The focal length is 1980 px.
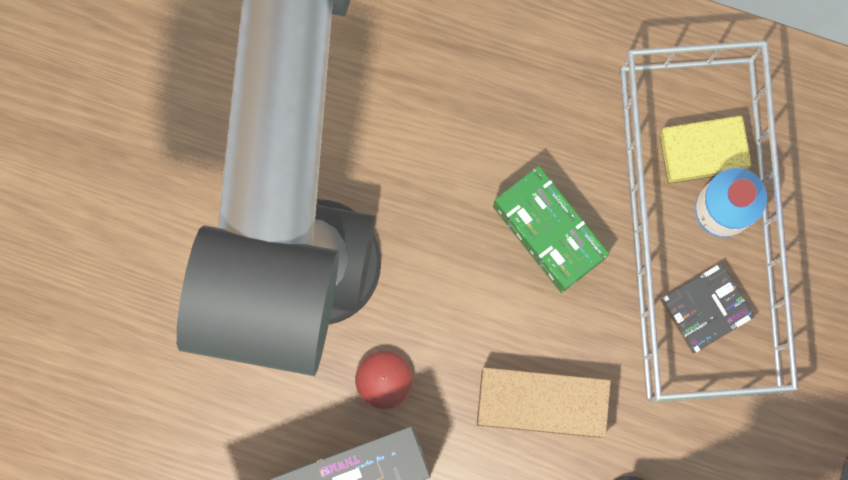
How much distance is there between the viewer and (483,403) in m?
2.188

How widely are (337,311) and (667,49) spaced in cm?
47.4

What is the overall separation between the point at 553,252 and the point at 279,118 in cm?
57.3

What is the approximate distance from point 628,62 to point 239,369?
1.854 ft

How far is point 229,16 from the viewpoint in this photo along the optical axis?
7.625 ft

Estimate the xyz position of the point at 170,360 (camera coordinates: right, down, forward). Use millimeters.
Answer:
(-292, 139, 2281)

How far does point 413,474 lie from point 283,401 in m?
0.337

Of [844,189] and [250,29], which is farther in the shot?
[844,189]

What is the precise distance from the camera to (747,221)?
218.8cm

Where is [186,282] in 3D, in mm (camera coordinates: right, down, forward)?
(-197, 35, 1640)

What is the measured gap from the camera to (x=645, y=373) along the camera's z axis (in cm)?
226.9

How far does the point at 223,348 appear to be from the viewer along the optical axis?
5.446 ft

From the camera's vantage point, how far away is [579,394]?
2189mm

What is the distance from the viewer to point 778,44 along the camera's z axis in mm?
2317

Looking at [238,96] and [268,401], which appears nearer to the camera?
[238,96]

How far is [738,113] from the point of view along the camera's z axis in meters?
2.308
